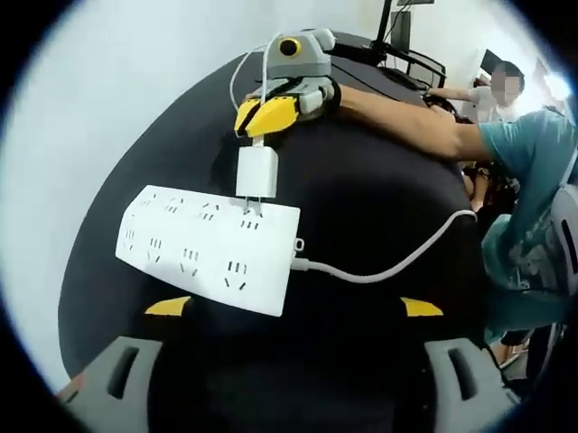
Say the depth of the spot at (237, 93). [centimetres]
About 35.0 cm.
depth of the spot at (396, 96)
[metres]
About 0.393 m.
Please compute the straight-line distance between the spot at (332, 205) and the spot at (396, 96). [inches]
About 17.3 in.
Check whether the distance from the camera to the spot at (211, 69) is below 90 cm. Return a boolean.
True
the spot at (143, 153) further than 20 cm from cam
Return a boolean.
True
